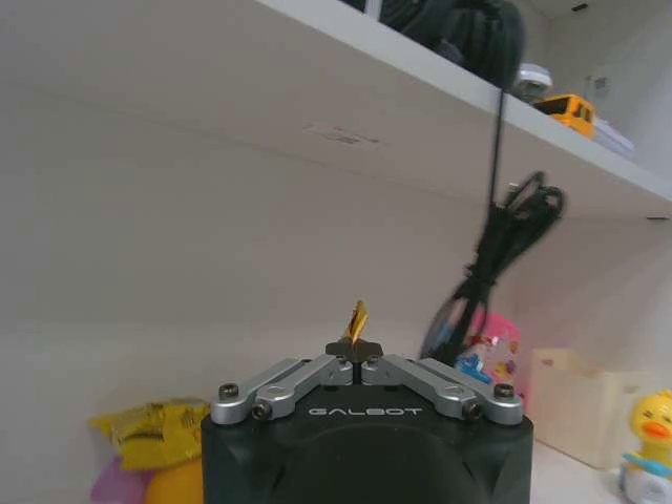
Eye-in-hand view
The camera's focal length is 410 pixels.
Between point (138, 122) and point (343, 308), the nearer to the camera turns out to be point (138, 122).
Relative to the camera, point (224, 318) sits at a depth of 19 inches.
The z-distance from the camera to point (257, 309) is 19 inches.
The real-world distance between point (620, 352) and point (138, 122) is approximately 28 inches.
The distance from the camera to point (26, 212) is 14 inches.
